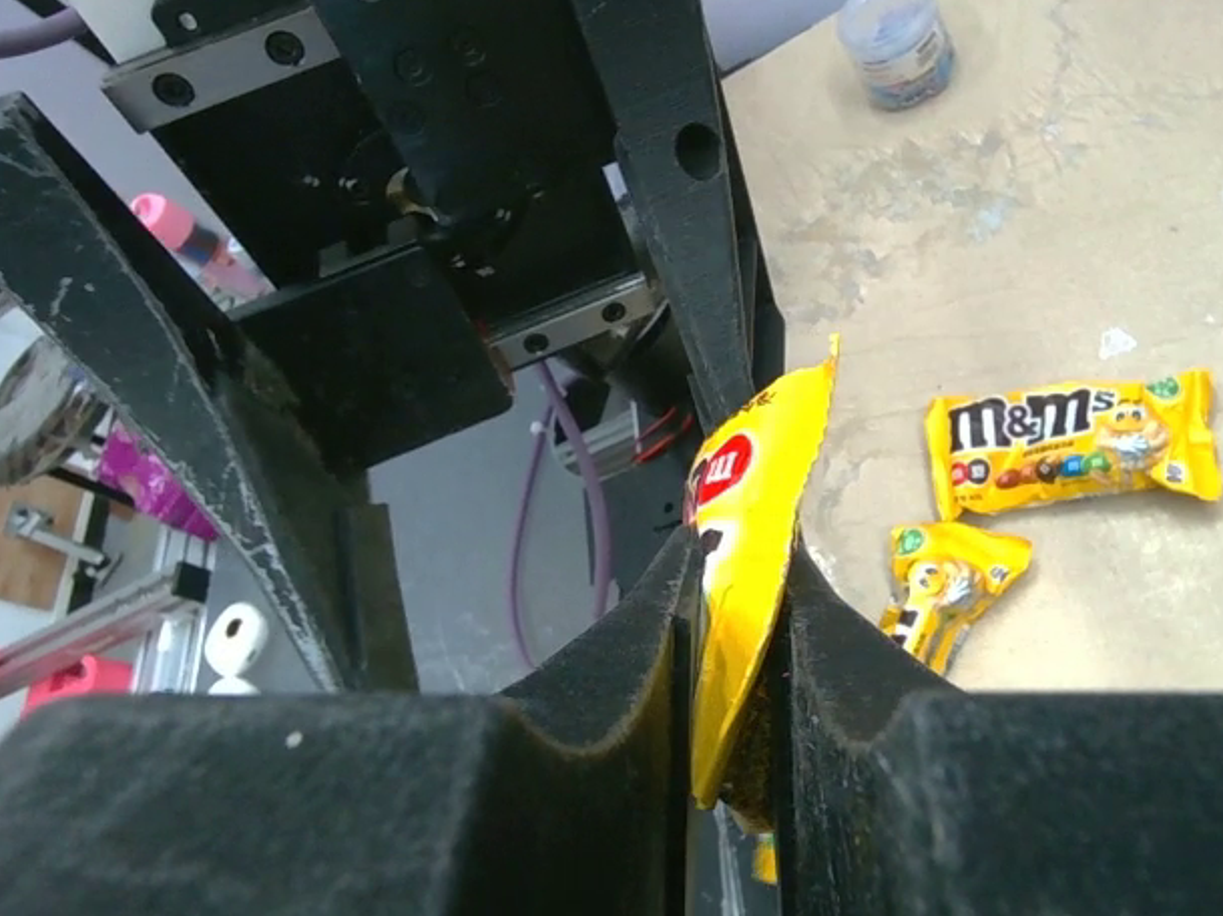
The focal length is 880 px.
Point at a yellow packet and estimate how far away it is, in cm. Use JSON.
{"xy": [1067, 440], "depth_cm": 39.0}
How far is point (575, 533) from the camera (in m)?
0.531
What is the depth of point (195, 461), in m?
0.145
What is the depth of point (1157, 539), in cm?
37.5
